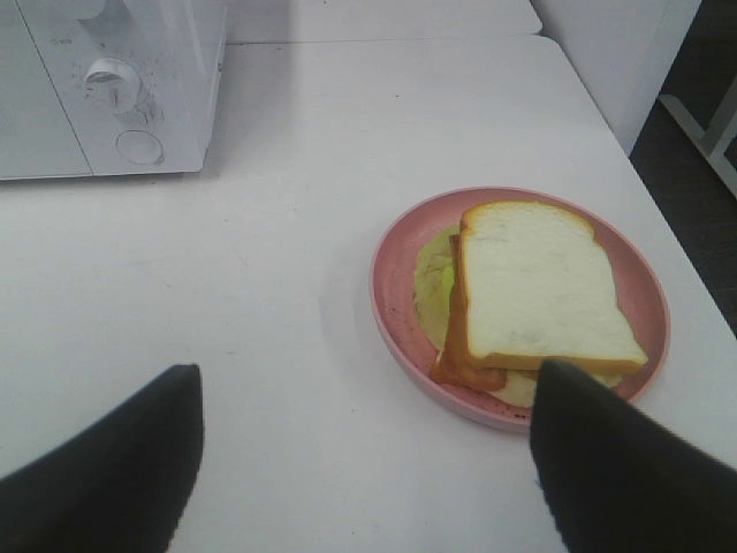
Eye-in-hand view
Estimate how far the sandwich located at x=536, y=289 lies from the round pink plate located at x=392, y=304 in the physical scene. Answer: About 10 centimetres.
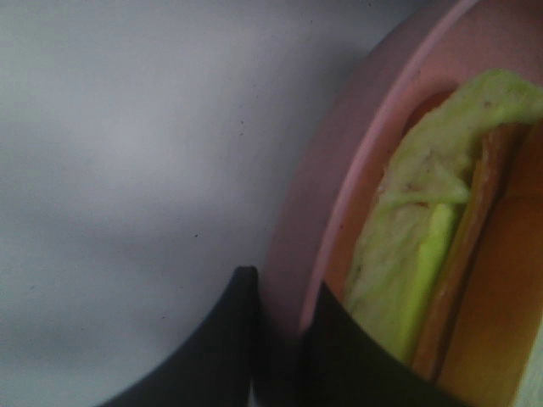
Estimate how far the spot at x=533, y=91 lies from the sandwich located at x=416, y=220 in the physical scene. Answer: About 6 centimetres.
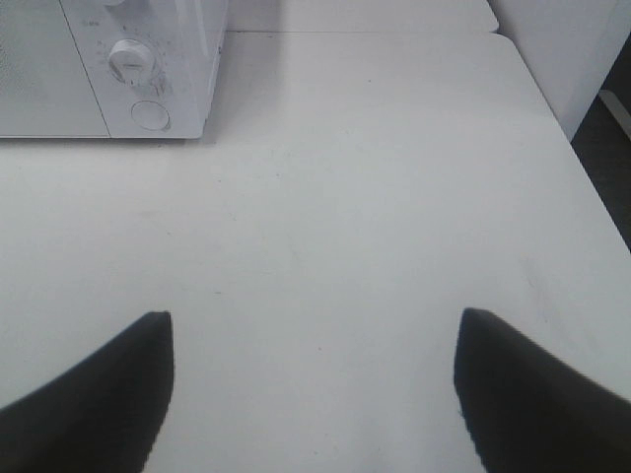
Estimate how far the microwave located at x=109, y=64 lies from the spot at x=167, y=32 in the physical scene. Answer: About 6 centimetres.
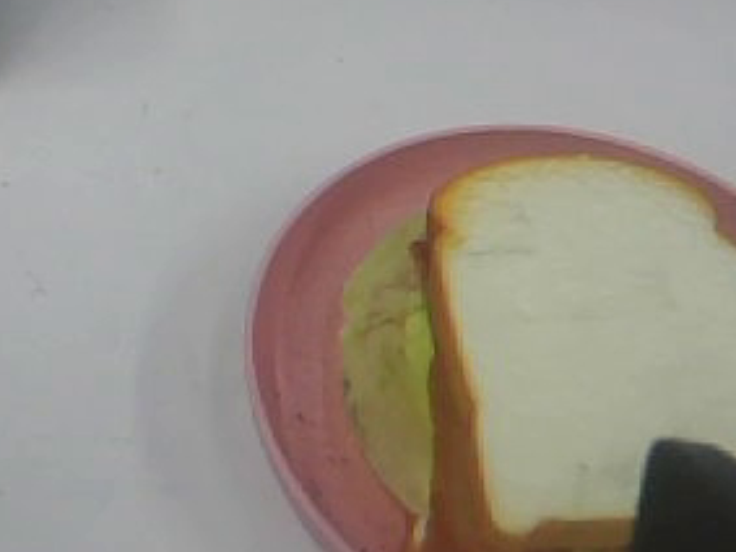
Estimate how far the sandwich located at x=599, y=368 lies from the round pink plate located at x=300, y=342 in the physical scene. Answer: About 10 centimetres.
